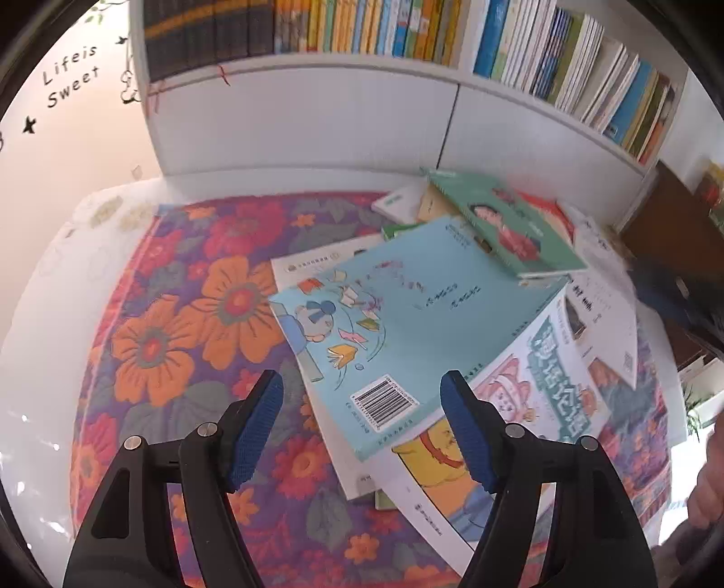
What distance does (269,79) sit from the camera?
281mm

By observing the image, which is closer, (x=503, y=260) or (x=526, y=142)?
(x=503, y=260)

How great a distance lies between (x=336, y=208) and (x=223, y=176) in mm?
228

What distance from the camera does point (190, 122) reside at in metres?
0.315

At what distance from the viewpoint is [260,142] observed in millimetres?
363

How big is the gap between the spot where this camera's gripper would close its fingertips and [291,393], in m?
0.099

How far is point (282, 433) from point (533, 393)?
0.697 feet

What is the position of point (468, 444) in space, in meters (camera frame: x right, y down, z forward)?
(0.037, 0.048, 0.080)

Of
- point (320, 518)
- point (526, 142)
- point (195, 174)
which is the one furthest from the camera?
point (195, 174)

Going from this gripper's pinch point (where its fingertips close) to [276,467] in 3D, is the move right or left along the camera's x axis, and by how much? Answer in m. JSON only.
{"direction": "left", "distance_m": 0.061}

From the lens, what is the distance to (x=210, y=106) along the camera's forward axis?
0.301 m

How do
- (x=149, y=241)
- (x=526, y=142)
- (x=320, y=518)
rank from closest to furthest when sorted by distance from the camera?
1. (x=320, y=518)
2. (x=149, y=241)
3. (x=526, y=142)

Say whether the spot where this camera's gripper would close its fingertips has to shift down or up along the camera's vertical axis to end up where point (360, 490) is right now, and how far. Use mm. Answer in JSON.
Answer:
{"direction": "down", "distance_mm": 98}

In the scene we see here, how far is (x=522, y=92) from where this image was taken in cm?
30.3

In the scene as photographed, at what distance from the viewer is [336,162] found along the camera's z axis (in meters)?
0.402

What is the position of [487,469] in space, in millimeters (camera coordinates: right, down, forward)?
(36, 48, 63)

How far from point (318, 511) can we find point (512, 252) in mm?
304

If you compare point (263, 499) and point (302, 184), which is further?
point (302, 184)

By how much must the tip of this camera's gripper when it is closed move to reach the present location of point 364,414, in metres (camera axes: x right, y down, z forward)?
(0.004, 0.044, 0.054)

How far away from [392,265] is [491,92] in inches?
12.44

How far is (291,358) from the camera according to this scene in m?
0.224

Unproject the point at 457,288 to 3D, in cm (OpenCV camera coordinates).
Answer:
(8.8, -1.2, 24.0)

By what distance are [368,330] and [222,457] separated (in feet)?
0.546

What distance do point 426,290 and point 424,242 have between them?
61 mm

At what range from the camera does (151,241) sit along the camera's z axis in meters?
0.294

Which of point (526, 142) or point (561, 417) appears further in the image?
point (526, 142)

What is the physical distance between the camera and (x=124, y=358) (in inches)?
7.87
